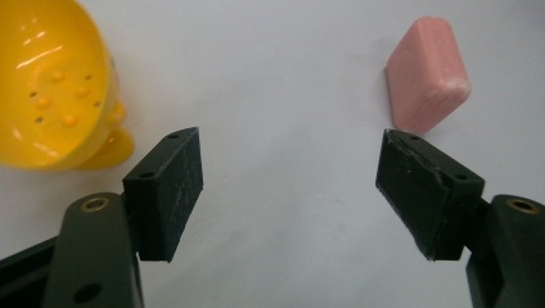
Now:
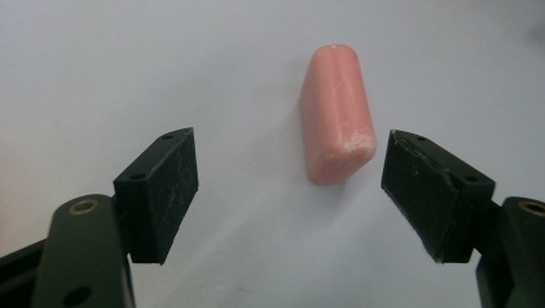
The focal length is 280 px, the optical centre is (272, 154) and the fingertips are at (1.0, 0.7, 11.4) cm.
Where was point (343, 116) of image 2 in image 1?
[444, 64]
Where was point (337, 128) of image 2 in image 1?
[439, 72]
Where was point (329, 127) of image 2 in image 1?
[431, 71]
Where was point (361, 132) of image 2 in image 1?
[459, 77]
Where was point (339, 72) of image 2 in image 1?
[439, 34]
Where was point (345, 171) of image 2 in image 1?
[439, 112]
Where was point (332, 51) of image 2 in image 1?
[431, 21]
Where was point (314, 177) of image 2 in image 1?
[400, 124]
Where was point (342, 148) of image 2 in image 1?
[444, 85]
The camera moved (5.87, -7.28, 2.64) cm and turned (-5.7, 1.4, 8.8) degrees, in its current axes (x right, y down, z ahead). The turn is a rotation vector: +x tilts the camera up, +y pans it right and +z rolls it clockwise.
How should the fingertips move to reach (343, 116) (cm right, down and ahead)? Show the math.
Same point in image 1: (444, 64)
Lens distortion: small
With the camera's turn undone = (444, 64) rotated by (5.7, -1.4, -8.8) degrees = (424, 8)
Disparity in y = 8 − 116 = -108 px
Pixels from centre = 8 − 154 = -146 px
Depth = (focal length × move down − pixels from centre × move ahead) ÷ disparity = (280 × (-7.28) − (-146) × 2.64) ÷ (-108) = (-2038.4 − (-385.44)) ÷ (-108) = -1652.96 ÷ (-108) = 15.3 cm
Right of the camera = (x − centre x) × depth ÷ focal length = (343 − 272) × 15.3 ÷ 280 = 3.9 cm
Down from the camera = (y − centre y) × depth ÷ focal length = (116 − 154) × 15.3 ÷ 280 = -2.1 cm
From the fingertips = (right, down, depth) − fingertips = (3.9, -2.1, 15.3) − (1.0, 0.7, 11.4) = (2.9, -2.8, 3.9) cm
Between the fingers? no
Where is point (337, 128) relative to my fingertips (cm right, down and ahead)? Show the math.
Same point in image 1: (439, 72)
Lens distortion: small
With the camera's turn undone = (439, 72) rotated by (5.7, -1.4, -8.8) degrees = (419, 17)
Disparity in y = 17 − 128 = -111 px
Pixels from centre = 17 − 154 = -137 px
Depth = (focal length × move down − pixels from centre × move ahead) ÷ disparity = (280 × (-7.28) − (-137) × 2.64) ÷ (-111) = (-2038.4 − (-361.68)) ÷ (-111) = -1676.72 ÷ (-111) = 15.1 cm
Right of the camera = (x − centre x) × depth ÷ focal length = (337 − 272) × 15.1 ÷ 280 = 3.5 cm
Down from the camera = (y − centre y) × depth ÷ focal length = (128 − 154) × 15.1 ÷ 280 = -1.4 cm
From the fingertips = (right, down, depth) − fingertips = (3.5, -1.4, 15.1) − (1.0, 0.7, 11.4) = (2.5, -2.1, 3.7) cm
Between the fingers? no
